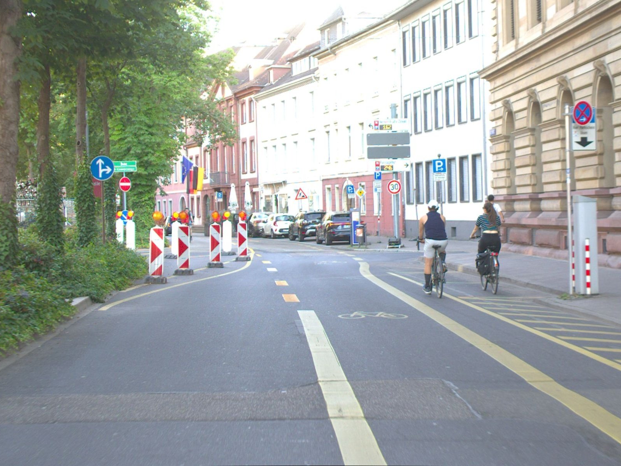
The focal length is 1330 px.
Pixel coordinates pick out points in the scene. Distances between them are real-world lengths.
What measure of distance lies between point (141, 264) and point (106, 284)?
617 cm

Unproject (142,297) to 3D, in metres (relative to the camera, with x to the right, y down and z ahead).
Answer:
(-2.88, 1.10, 22.82)

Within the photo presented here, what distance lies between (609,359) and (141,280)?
1521 cm

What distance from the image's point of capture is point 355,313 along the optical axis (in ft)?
63.3

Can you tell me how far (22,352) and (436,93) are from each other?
52.1 m

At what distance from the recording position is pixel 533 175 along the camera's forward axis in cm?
3841

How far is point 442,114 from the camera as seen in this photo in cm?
6343

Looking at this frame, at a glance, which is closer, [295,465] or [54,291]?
[295,465]

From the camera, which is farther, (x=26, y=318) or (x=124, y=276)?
(x=124, y=276)

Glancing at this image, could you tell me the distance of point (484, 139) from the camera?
57.2m

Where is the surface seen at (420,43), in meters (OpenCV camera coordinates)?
(5.58, -9.55, 67.54)

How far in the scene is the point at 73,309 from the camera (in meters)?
17.9

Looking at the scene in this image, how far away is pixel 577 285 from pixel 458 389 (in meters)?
14.3

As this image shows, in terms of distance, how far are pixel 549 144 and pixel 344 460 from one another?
29.9 metres

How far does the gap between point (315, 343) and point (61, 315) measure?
3649 mm

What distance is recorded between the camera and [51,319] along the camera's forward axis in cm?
1620

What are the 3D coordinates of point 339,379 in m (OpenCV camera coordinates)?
(0.25, 1.28, 11.73)

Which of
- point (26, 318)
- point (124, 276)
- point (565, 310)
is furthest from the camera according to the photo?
point (124, 276)

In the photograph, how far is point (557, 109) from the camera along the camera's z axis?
35242mm

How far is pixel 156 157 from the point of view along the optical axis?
56189 mm

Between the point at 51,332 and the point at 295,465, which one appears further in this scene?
the point at 51,332

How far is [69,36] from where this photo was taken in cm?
2220

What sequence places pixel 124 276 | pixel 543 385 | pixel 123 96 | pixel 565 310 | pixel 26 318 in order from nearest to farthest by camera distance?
pixel 543 385
pixel 26 318
pixel 565 310
pixel 124 276
pixel 123 96
